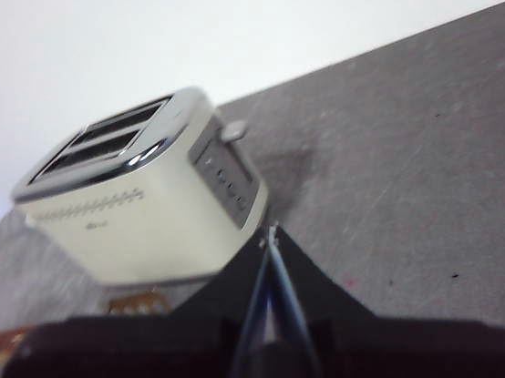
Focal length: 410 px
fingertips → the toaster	0.288 m.
